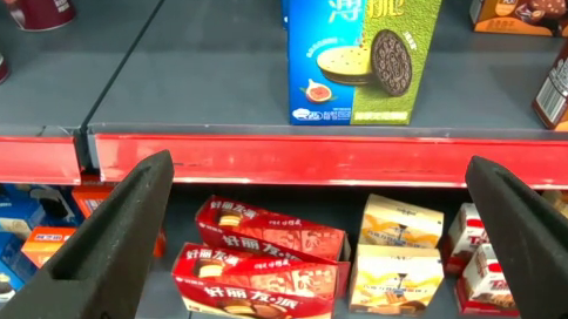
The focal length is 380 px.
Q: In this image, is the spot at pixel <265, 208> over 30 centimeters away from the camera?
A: yes
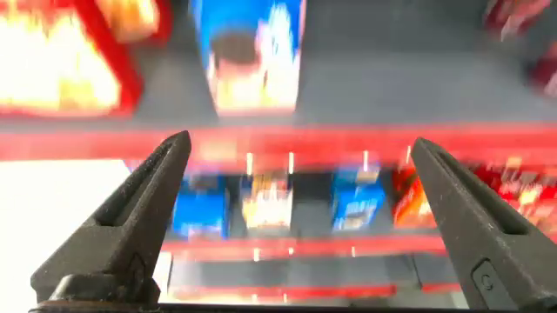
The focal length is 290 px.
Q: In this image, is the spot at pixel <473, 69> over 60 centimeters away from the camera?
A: no
